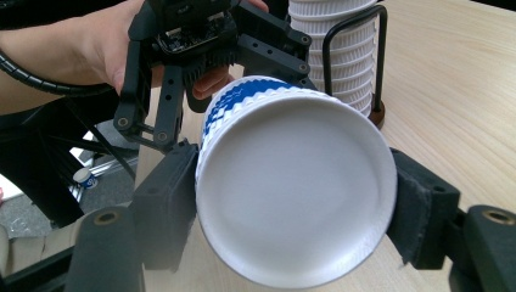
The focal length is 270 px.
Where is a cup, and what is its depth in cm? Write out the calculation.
Location: (296, 170)
Opposite edges: (197, 167), (393, 206)
Size in the image = sqrt((393 - 197)^2 + (206 - 167)^2) = 200 px
Physical size ≈ 5.8 cm
Distance from the camera = focal length * physical size / size in the image = 270 * 5.8 / 200 = 7.8 cm
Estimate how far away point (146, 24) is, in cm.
15.8
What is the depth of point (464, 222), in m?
0.064
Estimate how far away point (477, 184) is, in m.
0.224
